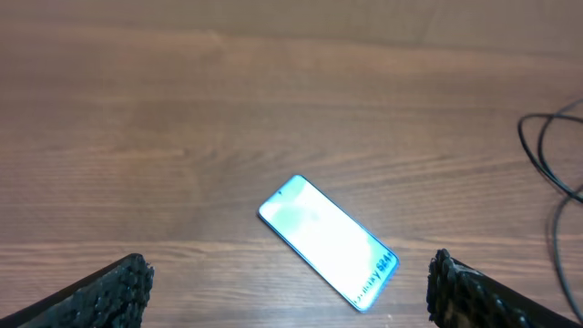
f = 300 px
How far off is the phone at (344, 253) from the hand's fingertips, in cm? 25.0 centimetres
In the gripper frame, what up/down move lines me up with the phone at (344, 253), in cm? 16.1 centimetres down
